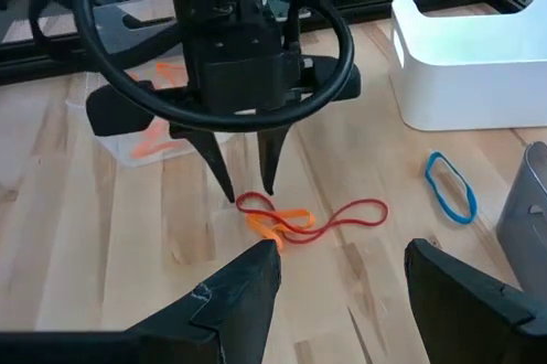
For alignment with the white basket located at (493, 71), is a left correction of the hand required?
No.
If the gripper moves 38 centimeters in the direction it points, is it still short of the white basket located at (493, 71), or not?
No.
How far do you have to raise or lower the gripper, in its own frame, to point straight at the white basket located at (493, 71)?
Up 4.8 centimeters.
